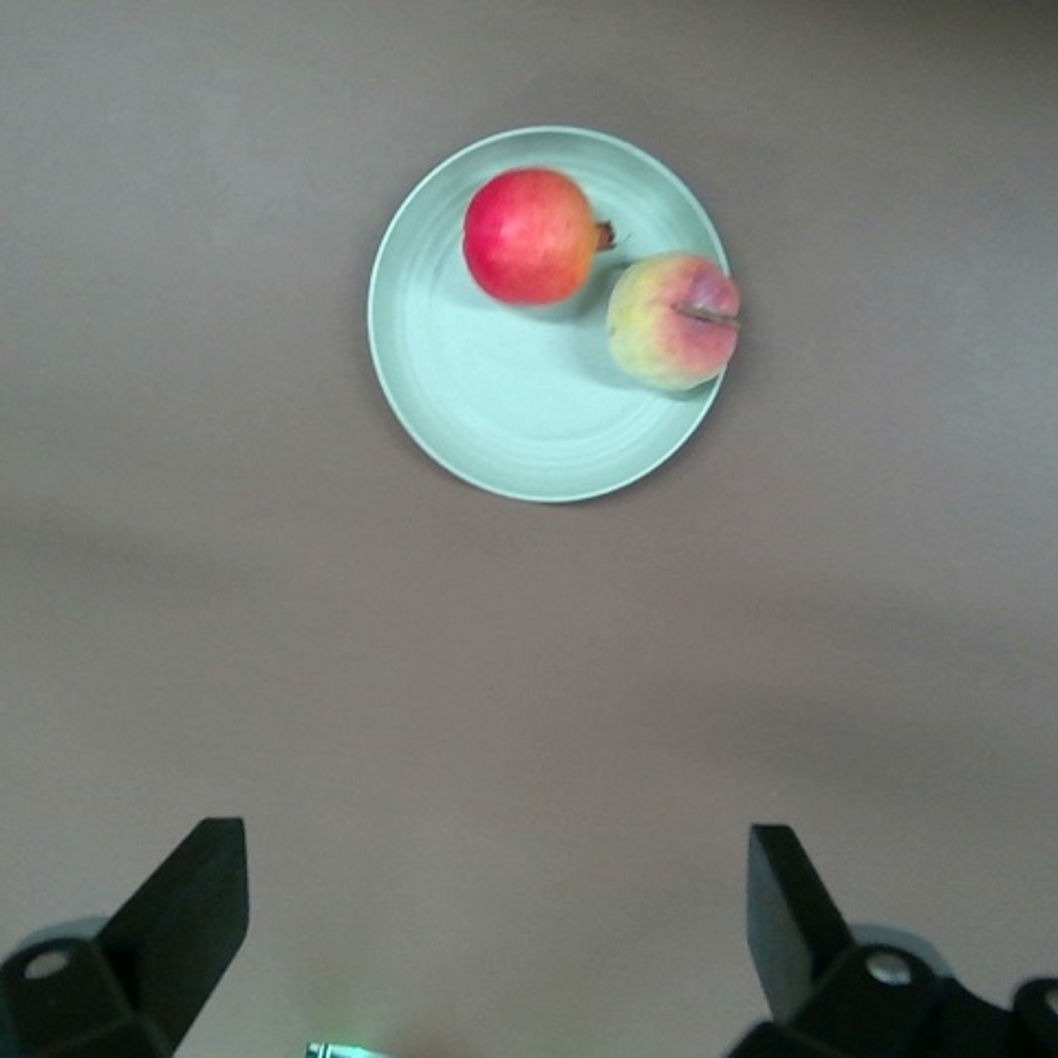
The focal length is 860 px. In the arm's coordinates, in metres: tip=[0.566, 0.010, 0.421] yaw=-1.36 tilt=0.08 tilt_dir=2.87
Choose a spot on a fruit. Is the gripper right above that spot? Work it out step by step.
Fruit: at (534, 236)
Going straight down, the gripper lands at: (562, 502)
Error right in the picture: about -0.009 m
Error up in the picture: about 0.156 m
Picture right, in the arm's axes = (cos(yaw), sin(yaw)) = (cos(-1.36), sin(-1.36)) = (0.209, -0.978)
Picture up, in the arm's axes = (-sin(yaw), cos(yaw)) = (0.978, 0.209)
Move = error right * picture right + error up * picture up = -0.009 * (0.209, -0.978) + 0.156 * (0.978, 0.209) = (0.151, 0.041) m
Target = tip + move = (0.566, 0.010) + (0.151, 0.041) = (0.717, 0.051) m
Distance to move = sqrt(0.151^2 + 0.041^2) = 0.156 m
Lined up (within 0.02 m)? 0.156 >= 0.02, so no
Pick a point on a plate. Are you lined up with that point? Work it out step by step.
Plate: at (514, 395)
Going straight down, the gripper lands at: (562, 502)
Error right in the picture: about -0.030 m
Error up in the picture: about 0.072 m
Picture right, in the arm's axes = (cos(yaw), sin(yaw)) = (cos(-1.36), sin(-1.36)) = (0.209, -0.978)
Picture up, in the arm's axes = (-sin(yaw), cos(yaw)) = (0.978, 0.209)
Move = error right * picture right + error up * picture up = -0.030 * (0.209, -0.978) + 0.072 * (0.978, 0.209) = (0.064, 0.044) m
Target = tip + move = (0.566, 0.010) + (0.064, 0.044) = (0.630, 0.054) m
Distance to move = sqrt(0.064^2 + 0.044^2) = 0.078 m
Lined up (within 0.02 m)? 0.078 >= 0.02, so no
